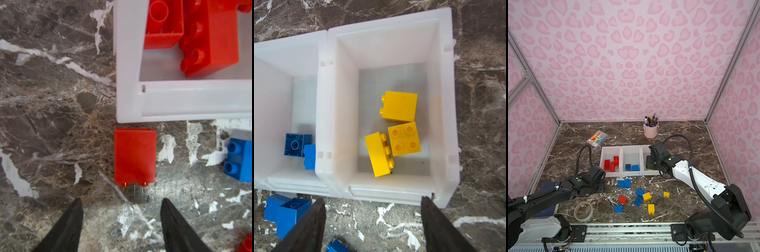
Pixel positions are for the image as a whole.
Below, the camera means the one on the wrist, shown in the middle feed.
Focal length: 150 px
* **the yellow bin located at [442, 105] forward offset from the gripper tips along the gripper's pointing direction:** 5.4 centimeters
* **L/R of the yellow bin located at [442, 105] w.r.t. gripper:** right
